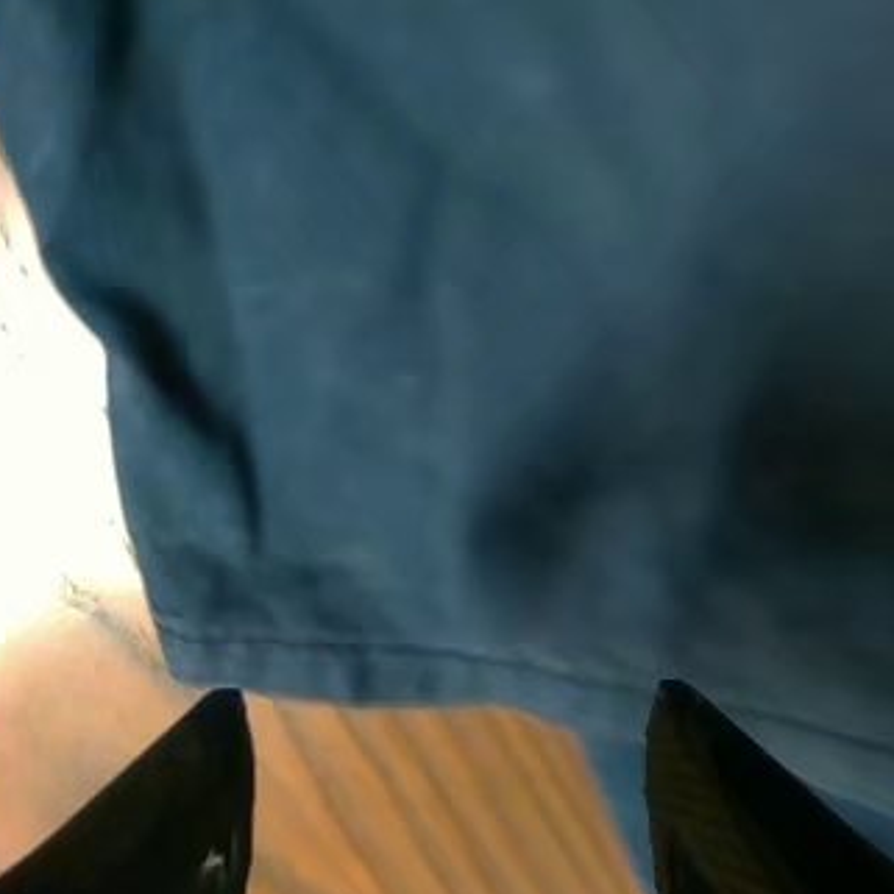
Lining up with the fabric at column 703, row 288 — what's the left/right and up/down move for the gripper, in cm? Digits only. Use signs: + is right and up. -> (3.4, 3.9)
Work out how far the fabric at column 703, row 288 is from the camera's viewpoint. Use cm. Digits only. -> 11.7
